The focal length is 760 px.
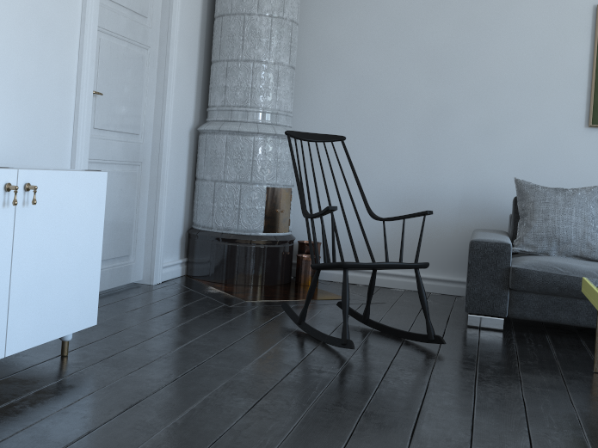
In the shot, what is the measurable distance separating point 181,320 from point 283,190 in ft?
5.34

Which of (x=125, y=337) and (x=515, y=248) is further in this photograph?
(x=515, y=248)

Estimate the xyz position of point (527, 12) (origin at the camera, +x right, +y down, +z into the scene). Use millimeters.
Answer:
(1559, -1446, 5186)

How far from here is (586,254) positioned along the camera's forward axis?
451cm

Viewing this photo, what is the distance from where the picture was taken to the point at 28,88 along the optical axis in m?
3.32

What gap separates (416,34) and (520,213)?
4.98ft

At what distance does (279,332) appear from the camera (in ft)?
12.2

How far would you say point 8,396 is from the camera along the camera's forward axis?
7.96ft

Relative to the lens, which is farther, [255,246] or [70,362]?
[255,246]

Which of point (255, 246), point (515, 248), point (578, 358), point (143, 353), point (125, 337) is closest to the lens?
point (143, 353)

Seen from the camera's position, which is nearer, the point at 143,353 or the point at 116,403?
the point at 116,403

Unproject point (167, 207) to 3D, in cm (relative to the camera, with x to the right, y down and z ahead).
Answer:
(-87, -11, 495)

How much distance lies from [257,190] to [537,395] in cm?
252

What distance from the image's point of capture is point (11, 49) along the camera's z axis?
10.4ft

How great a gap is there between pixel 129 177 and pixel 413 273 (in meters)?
2.16

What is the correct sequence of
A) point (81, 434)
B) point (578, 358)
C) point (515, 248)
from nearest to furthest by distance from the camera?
point (81, 434)
point (578, 358)
point (515, 248)

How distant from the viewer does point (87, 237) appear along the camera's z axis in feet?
9.41

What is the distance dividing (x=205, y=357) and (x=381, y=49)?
309 centimetres

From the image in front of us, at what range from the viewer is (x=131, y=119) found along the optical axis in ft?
14.6

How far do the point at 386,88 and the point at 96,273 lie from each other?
3086 millimetres

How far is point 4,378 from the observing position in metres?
2.61

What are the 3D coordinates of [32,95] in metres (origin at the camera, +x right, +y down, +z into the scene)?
(-1.22, -0.58, 3.35)

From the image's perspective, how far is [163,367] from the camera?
2.92 m
